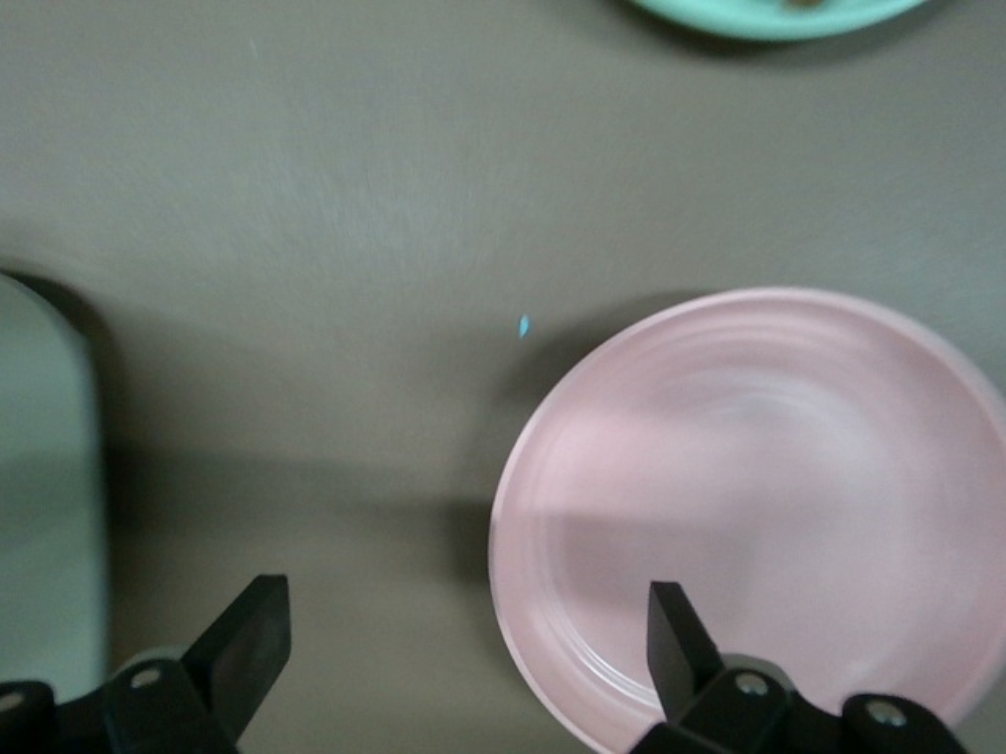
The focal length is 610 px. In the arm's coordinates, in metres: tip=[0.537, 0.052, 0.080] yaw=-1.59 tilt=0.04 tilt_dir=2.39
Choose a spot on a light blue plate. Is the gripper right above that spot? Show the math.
Light blue plate: at (777, 27)
Going straight down, the gripper lands at: (486, 522)
Gap right in the image ≈ 0.104 m
Gap up in the image ≈ 0.177 m
Image right, in the arm's axes = (cos(yaw), sin(yaw)) = (cos(-1.59), sin(-1.59)) = (-0.019, -1.000)
Image up, in the arm's axes = (-sin(yaw), cos(yaw)) = (1.000, -0.019)
Move = gap right * image right + gap up * image up = 0.104 * (-0.019, -1.000) + 0.177 * (1.000, -0.019) = (0.175, -0.107) m
Target = tip + move = (0.537, 0.052) + (0.175, -0.107) = (0.712, -0.055) m
Distance to move = sqrt(0.175^2 + (-0.107)^2) = 0.205 m
Lined up (within 0.02 m)? 0.205 >= 0.02, so no
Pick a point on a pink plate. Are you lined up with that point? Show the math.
Pink plate: at (788, 454)
Going straight down, the gripper lands at: (486, 522)
Gap right in the image ≈ 0.120 m
Gap up in the image ≈ 0.022 m
Image right, in the arm's axes = (cos(yaw), sin(yaw)) = (cos(-1.59), sin(-1.59)) = (-0.019, -1.000)
Image up, in the arm's axes = (-sin(yaw), cos(yaw)) = (1.000, -0.019)
Move = gap right * image right + gap up * image up = 0.120 * (-0.019, -1.000) + 0.022 * (1.000, -0.019) = (0.020, -0.120) m
Target = tip + move = (0.537, 0.052) + (0.020, -0.120) = (0.557, -0.068) m
Distance to move = sqrt(0.020^2 + (-0.120)^2) = 0.122 m
Lined up (within 0.02 m)? 0.122 >= 0.02, so no
